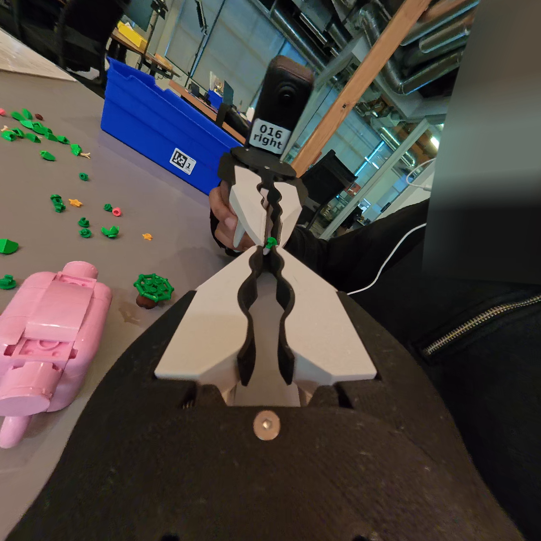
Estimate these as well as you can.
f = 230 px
Say which is nearer to the lens: the point at column 2, row 475 or the point at column 423, row 100. Tell me briefly.
=> The point at column 2, row 475, I think.
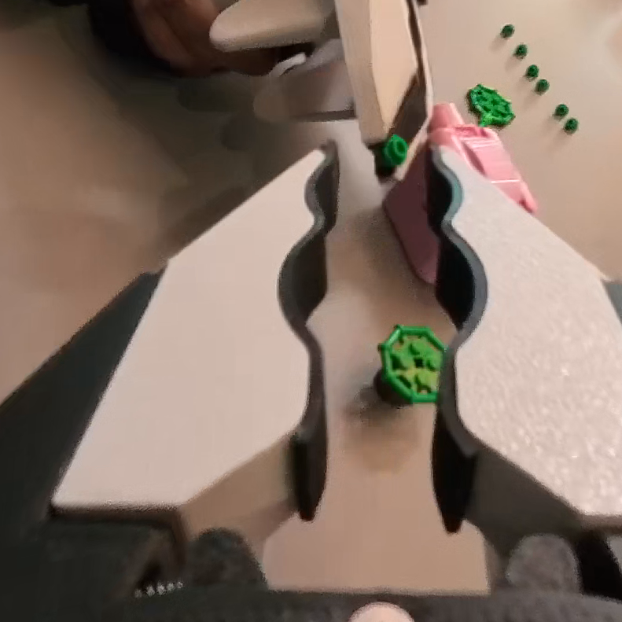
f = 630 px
Say which is nearer to the lens: the point at column 277, row 373 or the point at column 415, row 199. Tell me briefly.
=> The point at column 277, row 373, I think.
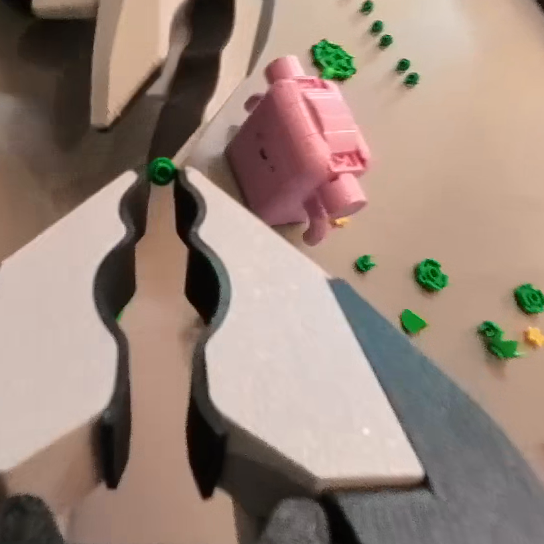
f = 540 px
Say which is nearer to the lens: the point at column 353, row 383 or the point at column 375, row 152. Tell me briefly.
=> The point at column 353, row 383, I think.
